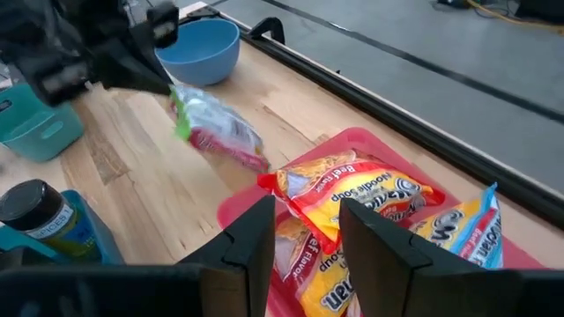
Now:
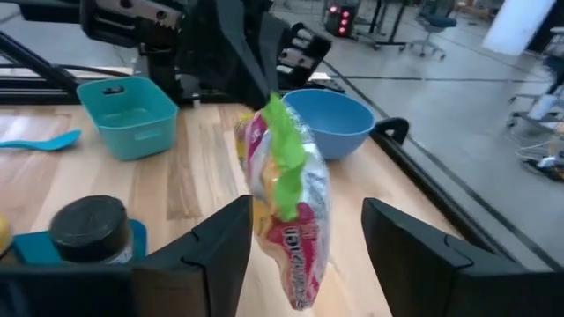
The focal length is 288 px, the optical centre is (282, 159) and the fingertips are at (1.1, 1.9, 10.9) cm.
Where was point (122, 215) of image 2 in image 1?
[44, 187]
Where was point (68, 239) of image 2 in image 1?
[11, 216]
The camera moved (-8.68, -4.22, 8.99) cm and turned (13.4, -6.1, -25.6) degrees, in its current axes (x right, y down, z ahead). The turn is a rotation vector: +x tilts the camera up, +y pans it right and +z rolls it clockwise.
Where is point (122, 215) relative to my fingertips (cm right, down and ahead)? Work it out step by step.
Same point in image 1: (44, 187)
Lens distortion: small
Without the rotation = (44, 187) rotated by (-13.4, 6.1, 25.6) degrees = (86, 156)
Shift in y = 156 - 215 = -59 px
Pixels from centre = 156 - 159 = -3 px
Depth = (focal length * move down - pixels from centre * move ahead) / shift = (288 * (-4.22) - (-3) * 8.99) / (-59) = (-1215.36 - (-26.97)) / (-59) = -1188.39 / (-59) = 20.1 cm
Right of the camera = (x - centre x) * depth / focal length = (122 - 282) * 20.1 / 288 = -11.2 cm
Down from the camera = (y - centre y) * depth / focal length = (215 - 159) * 20.1 / 288 = 3.9 cm
Offset = (right, down, depth) - fingertips = (-11.2, 3.9, 20.1) - (1.1, 1.9, 10.9) = (-12.3, 2.0, 9.2) cm
Would the fingertips close on that exact spot? no
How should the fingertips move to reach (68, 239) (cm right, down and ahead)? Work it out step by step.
Same point in image 1: (11, 216)
Lens distortion: small
Without the rotation = (11, 216) rotated by (-13.4, 6.1, 25.6) degrees = (46, 167)
Shift in y = 167 - 239 = -72 px
Pixels from centre = 167 - 159 = 8 px
Depth = (focal length * move down - pixels from centre * move ahead) / shift = (288 * (-4.22) - 8 * 8.99) / (-72) = (-1215.36 - 71.92) / (-72) = -1287.28 / (-72) = 17.9 cm
Right of the camera ≈ -13.5 cm
Down from the camera ≈ 5.1 cm
Offset = (right, down, depth) - fingertips = (-13.5, 5.1, 17.9) - (1.1, 1.9, 10.9) = (-14.6, 3.2, 7.0) cm
Would the fingertips close on that exact spot? no
